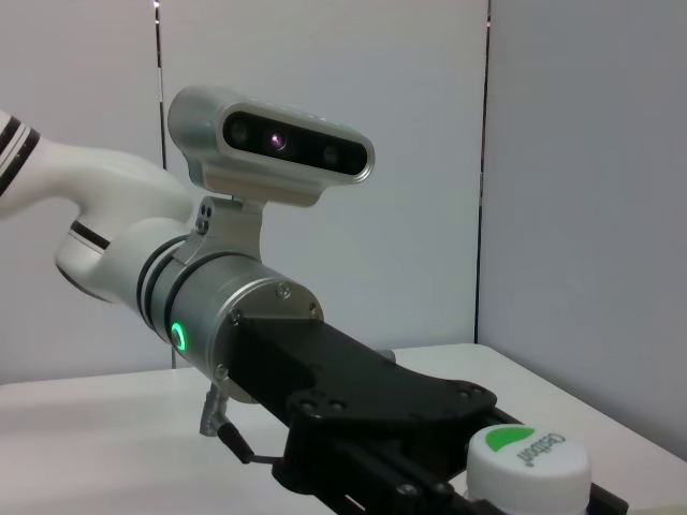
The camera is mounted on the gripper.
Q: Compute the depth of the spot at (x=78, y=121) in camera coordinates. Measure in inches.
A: 27.1 in
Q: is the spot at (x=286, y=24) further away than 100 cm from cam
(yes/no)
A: No
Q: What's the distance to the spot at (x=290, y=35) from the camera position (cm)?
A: 74.9 cm
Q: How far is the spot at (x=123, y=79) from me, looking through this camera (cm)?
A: 69.6 cm
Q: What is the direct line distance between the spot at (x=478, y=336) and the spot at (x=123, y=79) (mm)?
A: 557 mm
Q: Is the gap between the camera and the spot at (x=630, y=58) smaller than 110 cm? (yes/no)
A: Yes
